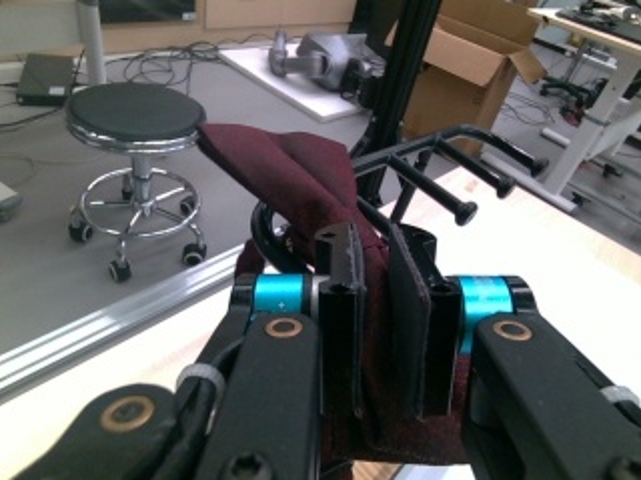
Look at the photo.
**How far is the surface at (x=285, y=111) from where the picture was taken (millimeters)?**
About 2174 millimeters

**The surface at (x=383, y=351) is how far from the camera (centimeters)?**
About 9.6 centimeters

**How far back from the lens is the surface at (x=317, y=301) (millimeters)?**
About 81 millimeters

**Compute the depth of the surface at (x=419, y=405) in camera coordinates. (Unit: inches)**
About 3.3 inches

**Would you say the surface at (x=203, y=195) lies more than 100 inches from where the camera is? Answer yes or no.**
No

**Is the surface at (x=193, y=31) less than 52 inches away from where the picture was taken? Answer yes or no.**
No

